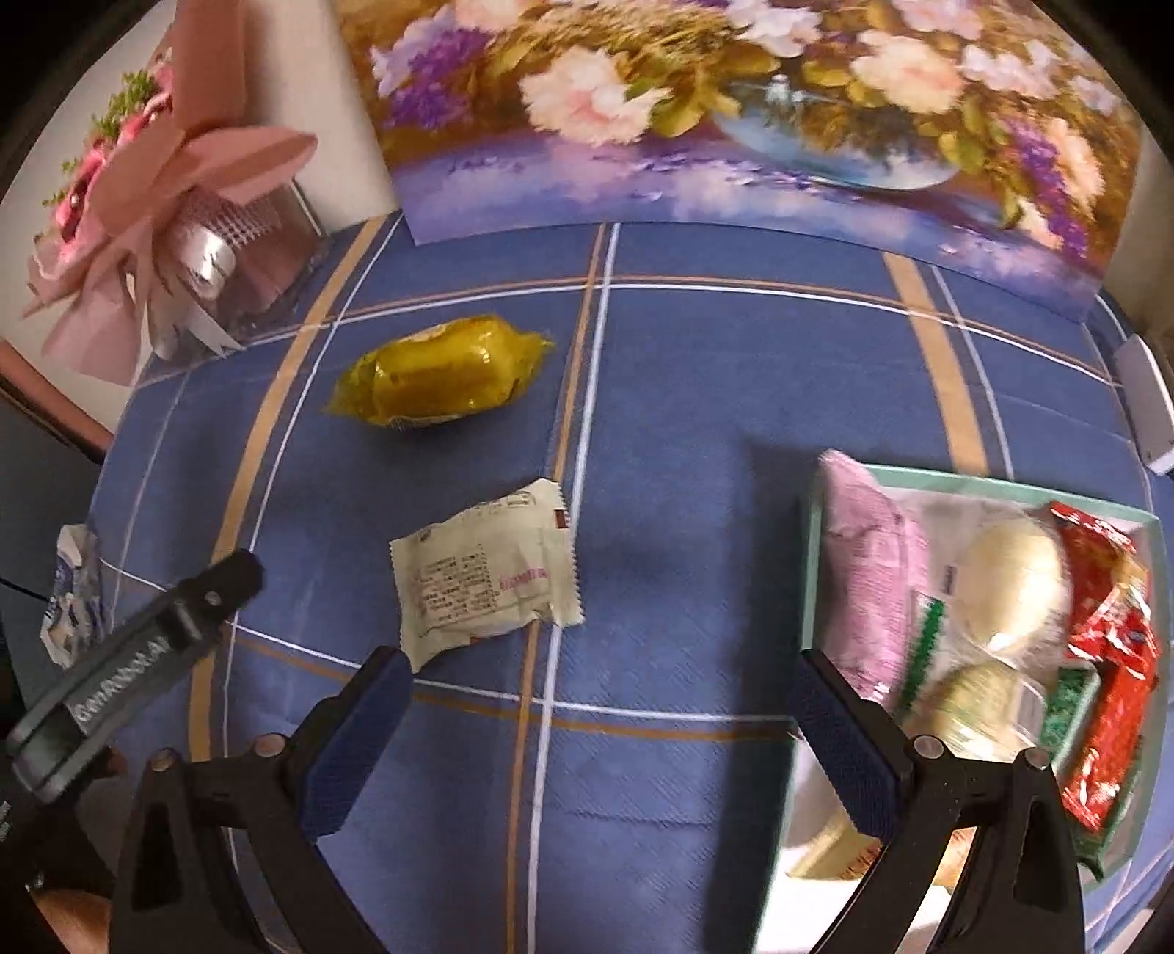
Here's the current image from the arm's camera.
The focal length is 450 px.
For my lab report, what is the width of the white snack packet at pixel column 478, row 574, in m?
0.053
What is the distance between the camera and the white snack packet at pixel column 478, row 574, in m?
0.172
